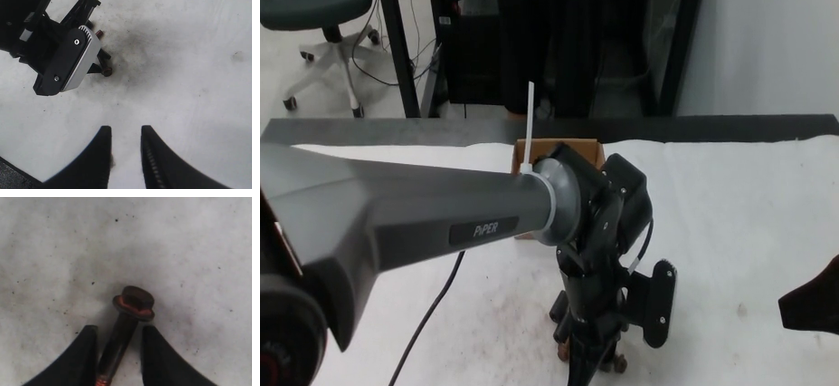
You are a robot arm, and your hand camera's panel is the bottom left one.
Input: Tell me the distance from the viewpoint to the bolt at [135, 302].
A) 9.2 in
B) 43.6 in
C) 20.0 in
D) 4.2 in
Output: D
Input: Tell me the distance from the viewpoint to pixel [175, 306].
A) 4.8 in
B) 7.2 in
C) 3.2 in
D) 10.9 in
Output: A
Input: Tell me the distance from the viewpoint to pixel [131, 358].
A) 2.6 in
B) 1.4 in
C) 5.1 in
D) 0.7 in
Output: C
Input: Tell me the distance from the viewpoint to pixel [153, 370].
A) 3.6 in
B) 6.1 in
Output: A
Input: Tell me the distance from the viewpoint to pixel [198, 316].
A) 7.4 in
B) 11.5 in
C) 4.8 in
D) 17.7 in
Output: C
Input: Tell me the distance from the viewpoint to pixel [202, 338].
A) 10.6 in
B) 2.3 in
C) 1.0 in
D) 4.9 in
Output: D
